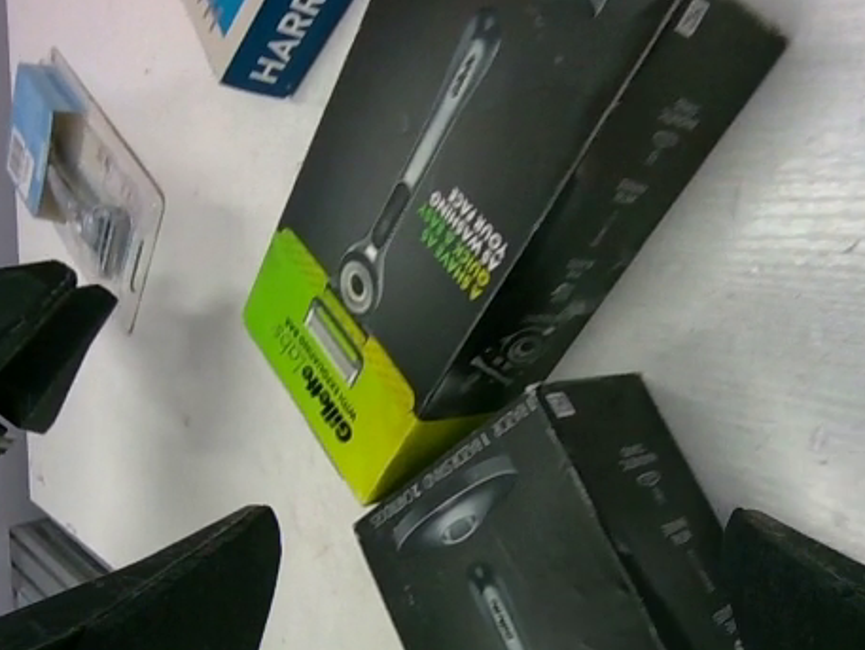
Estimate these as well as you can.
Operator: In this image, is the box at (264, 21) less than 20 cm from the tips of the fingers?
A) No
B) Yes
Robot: A) No
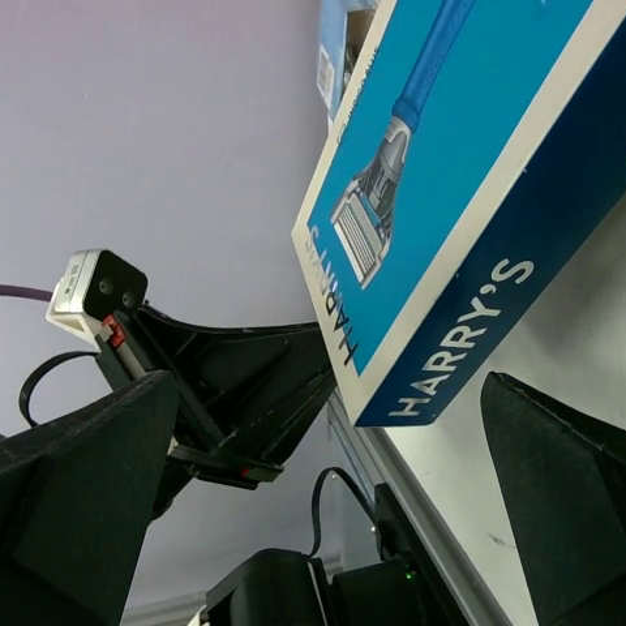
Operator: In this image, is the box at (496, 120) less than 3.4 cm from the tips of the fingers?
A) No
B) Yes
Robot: A) No
